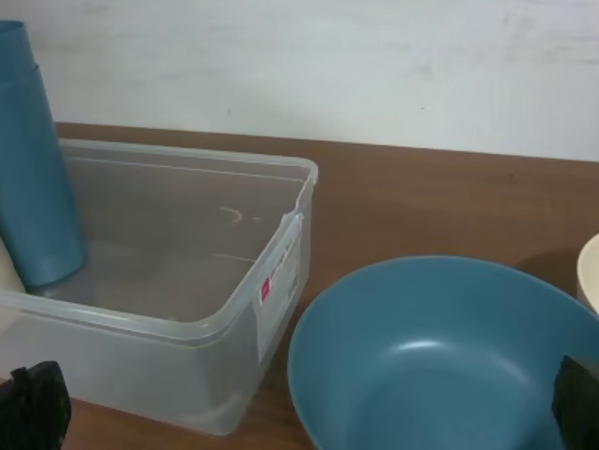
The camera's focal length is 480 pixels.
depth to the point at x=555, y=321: 27.5 centimeters
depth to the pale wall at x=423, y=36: 54.1 centimeters
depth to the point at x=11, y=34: 31.6 centimeters
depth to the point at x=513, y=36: 51.3 centimeters
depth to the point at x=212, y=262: 42.3 centimeters
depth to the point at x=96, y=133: 72.2 centimeters
